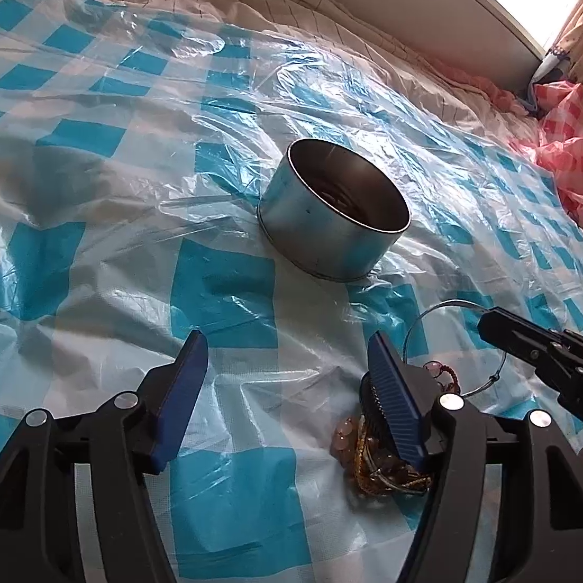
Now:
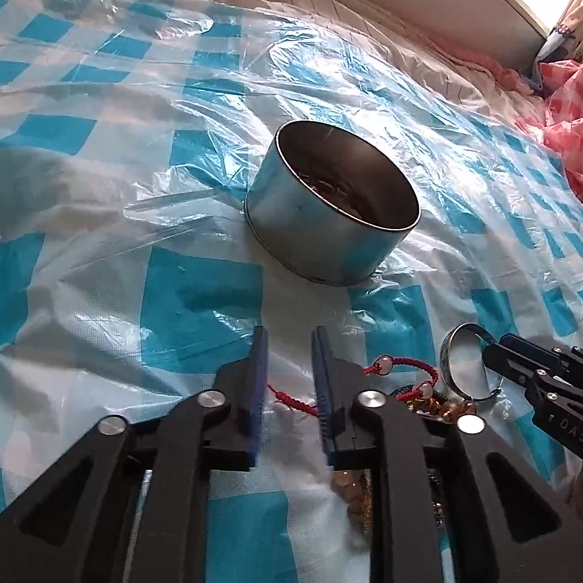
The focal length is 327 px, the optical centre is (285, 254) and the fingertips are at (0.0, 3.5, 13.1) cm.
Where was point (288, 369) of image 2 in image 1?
[295, 345]
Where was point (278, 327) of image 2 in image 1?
[286, 313]
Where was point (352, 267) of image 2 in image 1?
[351, 266]
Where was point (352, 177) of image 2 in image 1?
[351, 189]
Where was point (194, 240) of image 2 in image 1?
[217, 235]
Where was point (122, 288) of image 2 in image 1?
[156, 272]
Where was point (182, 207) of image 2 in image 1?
[207, 208]
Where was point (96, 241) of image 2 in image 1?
[135, 230]
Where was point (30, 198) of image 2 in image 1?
[70, 192]
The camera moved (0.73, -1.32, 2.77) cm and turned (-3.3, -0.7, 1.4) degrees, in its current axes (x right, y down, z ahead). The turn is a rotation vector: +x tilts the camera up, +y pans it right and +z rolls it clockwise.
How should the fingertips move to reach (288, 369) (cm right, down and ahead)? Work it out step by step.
Match in image 1: (295, 345)
Lens distortion: small
Corrected for the turn = (295, 345) rotated by (3.3, 0.7, -1.4) degrees = (301, 325)
Parallax in y = 325 − 369 = -44 px
Pixels from centre = 325 − 254 = 71 px
Depth = (focal length × move down − pixels from centre × move ahead) ÷ parallax = (327 × (-1.32) − 71 × 2.77) ÷ (-44) = (-431.64 − 196.67) ÷ (-44) = -628.31 ÷ (-44) = 14.3 cm
Right of the camera ≈ 0.2 cm
Down from the camera ≈ 5.3 cm
Offset = (right, down, depth) − fingertips = (0.2, 5.3, 14.3) − (0.0, 3.5, 13.1) = (0.2, 1.8, 1.2) cm
Would closing now pinch that exact spot? no
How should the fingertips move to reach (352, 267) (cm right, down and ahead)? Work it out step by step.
Match in image 1: (351, 266)
Lens distortion: small
Corrected for the turn = (351, 266) rotated by (3.3, 0.7, -1.4) degrees = (355, 245)
Parallax in y = 245 − 267 = -22 px
Pixels from centre = 245 − 254 = -9 px
Depth = (focal length × move down − pixels from centre × move ahead) ÷ parallax = (327 × (-1.32) − (-9) × 2.77) ÷ (-22) = (-431.64 − (-24.93)) ÷ (-22) = -406.71 ÷ (-22) = 18.5 cm
Right of the camera = (x − centre x) × depth ÷ focal length = (352 − 285) × 18.5 ÷ 327 = 3.8 cm
Down from the camera = (y − centre y) × depth ÷ focal length = (267 − 254) × 18.5 ÷ 327 = 0.7 cm
Offset = (right, down, depth) − fingertips = (3.8, 0.7, 18.5) − (0.0, 3.5, 13.1) = (3.8, -2.8, 5.4) cm
Would closing now pinch that exact spot? no
